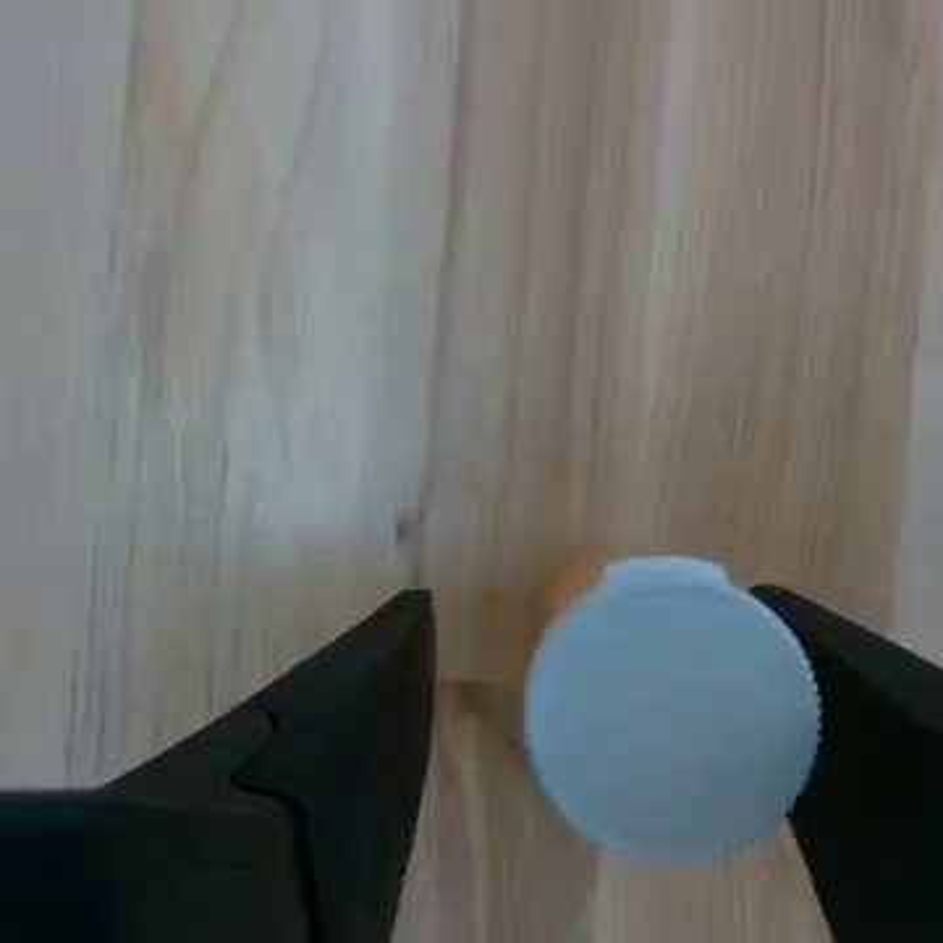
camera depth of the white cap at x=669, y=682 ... 7.5 centimetres
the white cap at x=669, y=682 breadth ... 2.6 centimetres
